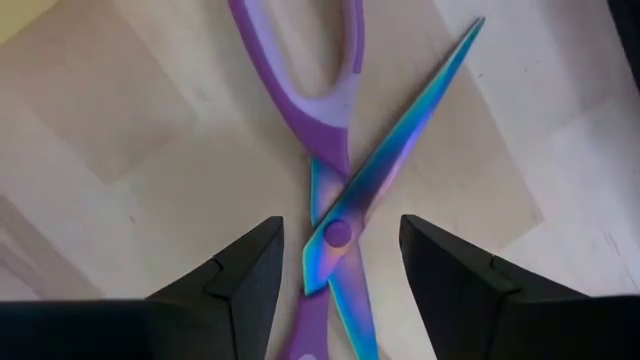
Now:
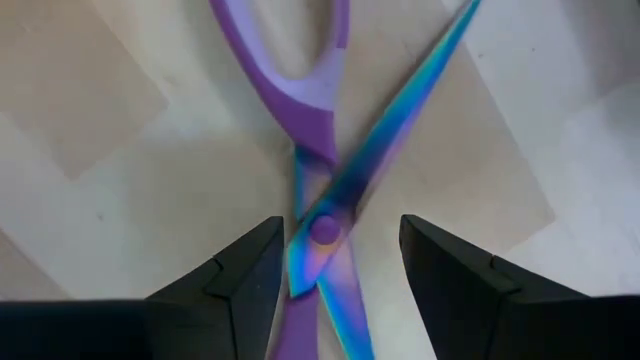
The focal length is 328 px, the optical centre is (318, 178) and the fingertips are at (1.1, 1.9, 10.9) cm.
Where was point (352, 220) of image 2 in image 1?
[362, 226]
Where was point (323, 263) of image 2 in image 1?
[335, 263]
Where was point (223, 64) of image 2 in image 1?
[245, 79]
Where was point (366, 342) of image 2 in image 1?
[371, 336]
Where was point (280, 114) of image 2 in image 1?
[299, 131]
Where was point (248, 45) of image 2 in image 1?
[270, 63]
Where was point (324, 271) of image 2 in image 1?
[335, 270]
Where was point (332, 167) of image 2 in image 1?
[345, 178]
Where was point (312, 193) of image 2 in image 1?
[326, 201]
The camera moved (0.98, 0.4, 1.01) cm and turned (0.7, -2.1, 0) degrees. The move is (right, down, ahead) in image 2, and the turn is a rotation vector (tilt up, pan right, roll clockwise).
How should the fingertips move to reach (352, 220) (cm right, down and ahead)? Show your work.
In image 1: (362, 226)
Lens distortion: small
With the camera's turn undone = (362, 226) rotated by (-0.7, 2.1, 0) degrees = (374, 230)
Parallax in x = 374 − 352 = 22 px
Pixels from centre = 374 − 318 = 56 px
Depth = (focal length × move right − pixels from centre × move ahead) / parallax = (328 × 0.98 − 56 × 1.01) / 22 = (321.44 − 56.56) / 22 = 264.88 / 22 = 12.0 cm
Right of the camera = (x − centre x) × depth / focal length = (352 − 318) × 12.0 / 328 = 1.2 cm
Down from the camera = (y − centre y) × depth / focal length = (220 − 178) × 12.0 / 328 = 1.5 cm
From the fingertips = (right, down, depth) − fingertips = (1.2, 1.5, 12.0) − (1.1, 1.9, 10.9) = (0.1, -0.4, 1.1) cm
Would the fingertips close on that exact spot? maybe
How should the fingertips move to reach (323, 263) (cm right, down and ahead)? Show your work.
In image 1: (335, 263)
Lens distortion: small
With the camera's turn undone = (335, 263) rotated by (-0.7, 2.1, 0) degrees = (347, 268)
Parallax in x = 347 − 323 = 24 px
Pixels from centre = 347 − 318 = 29 px
Depth = (focal length × move right − pixels from centre × move ahead) / parallax = (328 × 0.98 − 29 × 1.01) / 24 = (321.44 − 29.29) / 24 = 292.15 / 24 = 12.2 cm
Right of the camera = (x − centre x) × depth / focal length = (323 − 318) × 12.2 / 328 = 0.2 cm
Down from the camera = (y − centre y) × depth / focal length = (263 − 178) × 12.2 / 328 = 3.2 cm
From the fingertips = (right, down, depth) − fingertips = (0.2, 3.2, 12.2) − (1.1, 1.9, 10.9) = (-0.9, 1.3, 1.3) cm
Would the fingertips close on that exact spot? maybe
